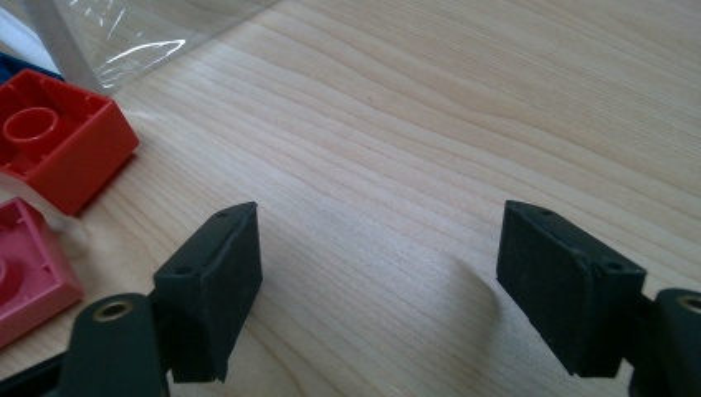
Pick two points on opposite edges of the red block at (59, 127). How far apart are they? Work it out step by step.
Actual size ≈ 3.2 cm
Endpoints: (24, 183), (84, 91)
Size in pixels = √((84 - 24)² + (183 - 91)²) = 110 px
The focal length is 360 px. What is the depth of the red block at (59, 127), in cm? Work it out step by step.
Distance from the camera = focal length × actual size / size in pixels = 360 × 3.2 / 110 = 10.5 cm
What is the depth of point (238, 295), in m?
0.074
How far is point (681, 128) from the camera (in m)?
0.151
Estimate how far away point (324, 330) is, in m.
0.097
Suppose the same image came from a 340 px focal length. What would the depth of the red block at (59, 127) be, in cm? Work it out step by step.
Distance from the camera = focal length × actual size / size in pixels = 340 × 3.2 / 110 = 9.9 cm
